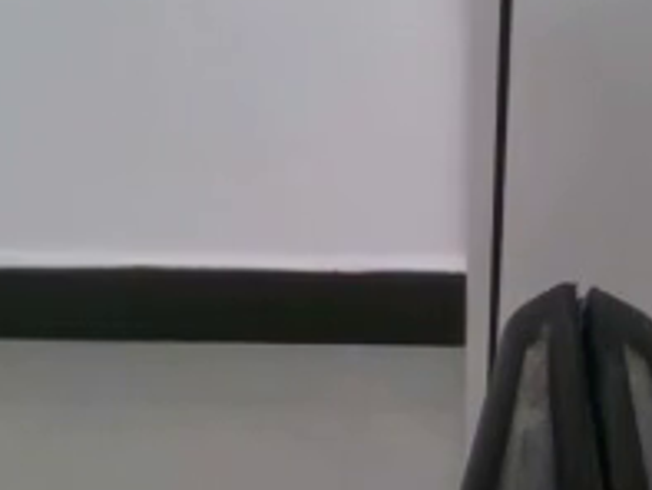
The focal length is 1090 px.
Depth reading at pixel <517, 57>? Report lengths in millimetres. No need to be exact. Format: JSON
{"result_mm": 337}

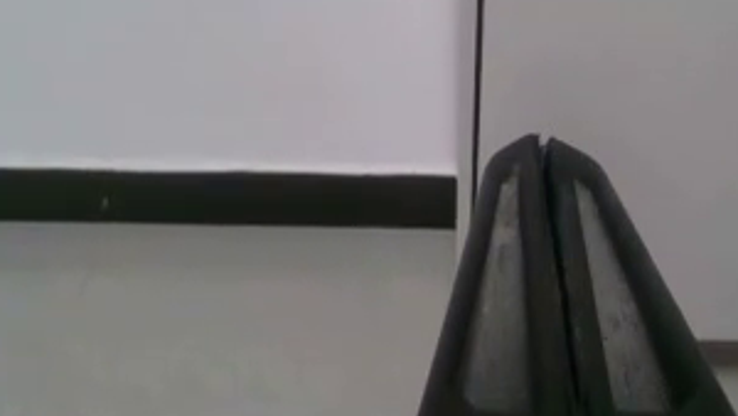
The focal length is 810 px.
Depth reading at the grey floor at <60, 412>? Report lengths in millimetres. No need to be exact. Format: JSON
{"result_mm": 730}

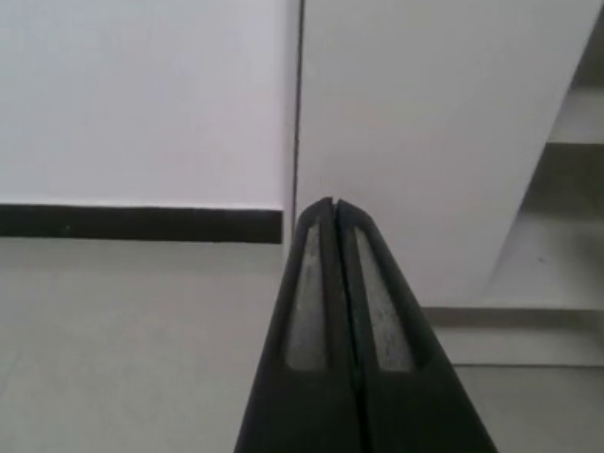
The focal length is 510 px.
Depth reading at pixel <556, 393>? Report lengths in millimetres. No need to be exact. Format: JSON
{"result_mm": 707}

